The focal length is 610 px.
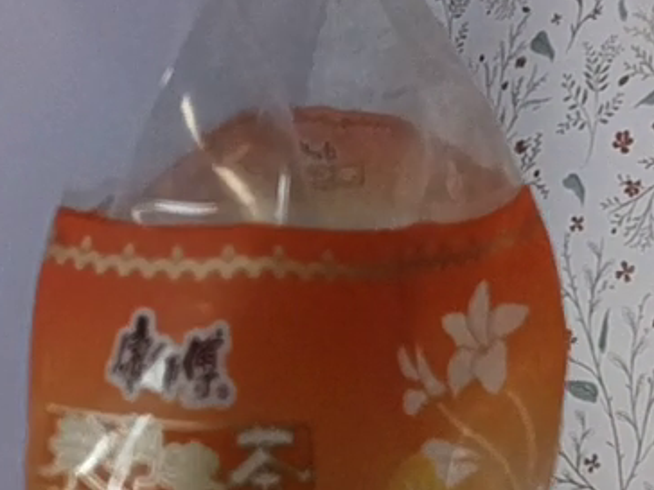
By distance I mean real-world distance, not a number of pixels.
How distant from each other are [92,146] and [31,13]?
167 millimetres

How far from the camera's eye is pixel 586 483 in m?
0.364

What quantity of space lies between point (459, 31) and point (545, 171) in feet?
0.615

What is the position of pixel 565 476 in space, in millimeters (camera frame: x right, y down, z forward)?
(166, 155, 378)

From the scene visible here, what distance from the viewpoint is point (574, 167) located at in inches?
17.03

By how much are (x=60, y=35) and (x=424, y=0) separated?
396mm

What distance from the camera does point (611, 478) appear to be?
35.1 cm

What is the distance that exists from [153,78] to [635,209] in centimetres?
52.5

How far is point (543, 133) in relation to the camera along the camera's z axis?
1.512 ft

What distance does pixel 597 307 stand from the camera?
0.394 meters

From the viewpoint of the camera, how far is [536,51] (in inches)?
18.90

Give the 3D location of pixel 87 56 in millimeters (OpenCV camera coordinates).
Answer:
(-262, -212, 622)

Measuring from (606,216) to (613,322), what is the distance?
2.92 inches

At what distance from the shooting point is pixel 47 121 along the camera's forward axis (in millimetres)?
597

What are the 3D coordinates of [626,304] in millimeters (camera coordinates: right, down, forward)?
(200, 38, 376)

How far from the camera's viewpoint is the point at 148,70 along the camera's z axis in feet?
2.183

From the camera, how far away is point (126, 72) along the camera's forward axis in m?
0.650
